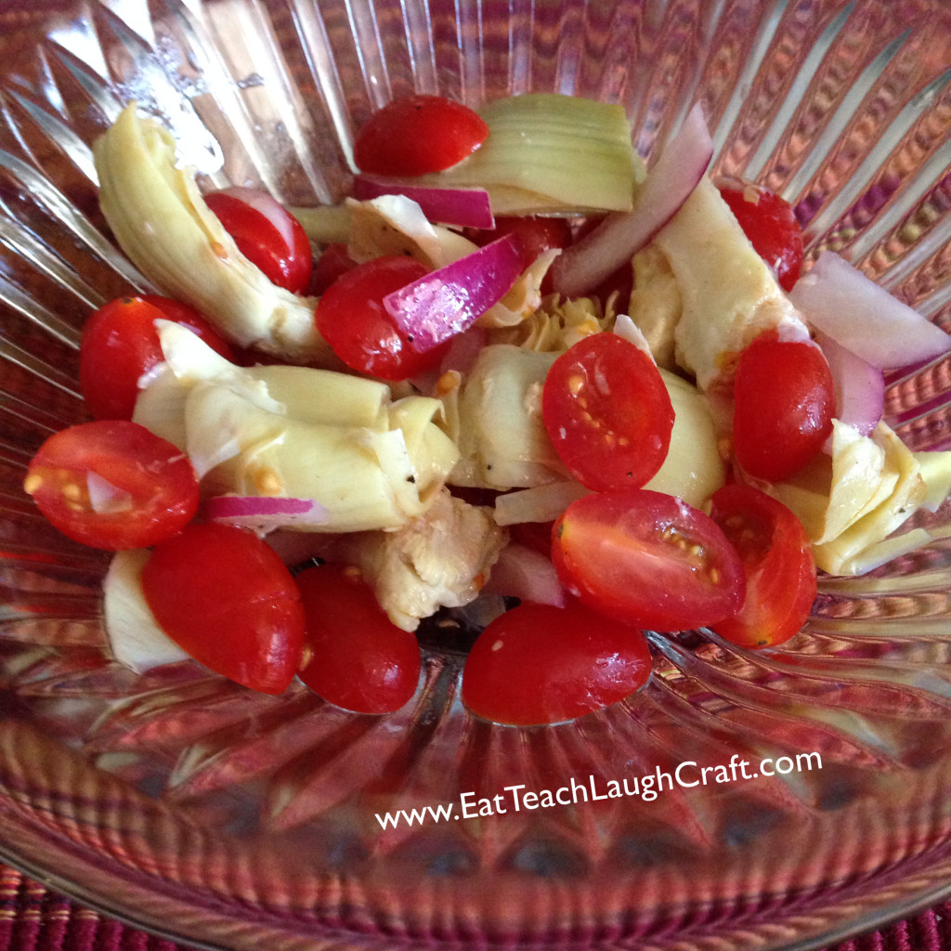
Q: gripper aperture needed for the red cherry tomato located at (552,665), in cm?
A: Around 1.5 cm.
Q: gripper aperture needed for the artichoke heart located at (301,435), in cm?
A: Around 2.1 cm.
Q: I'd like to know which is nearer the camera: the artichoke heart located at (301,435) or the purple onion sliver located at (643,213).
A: The artichoke heart.
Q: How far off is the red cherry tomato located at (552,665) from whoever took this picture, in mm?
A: Around 151 mm.
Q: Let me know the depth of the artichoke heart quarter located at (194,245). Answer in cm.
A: Around 15.5 cm.
